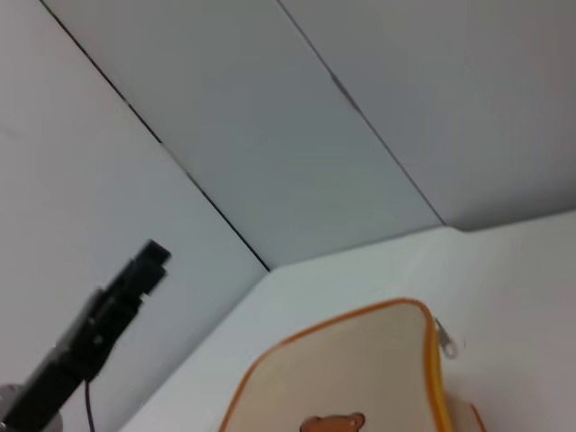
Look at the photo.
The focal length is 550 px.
From the camera, how far is the surface at (109, 225)?

~0.834 meters

From the camera, how far is the surface at (80, 259)?

~0.805 meters

From the camera, how far is the surface at (350, 75)?

~0.562 meters

From the camera, how far is the surface at (159, 199)?

~0.879 meters

From the camera, how far is the surface at (461, 130)?

~0.518 meters

From the camera, how far is the surface at (19, 51)?

~0.823 meters

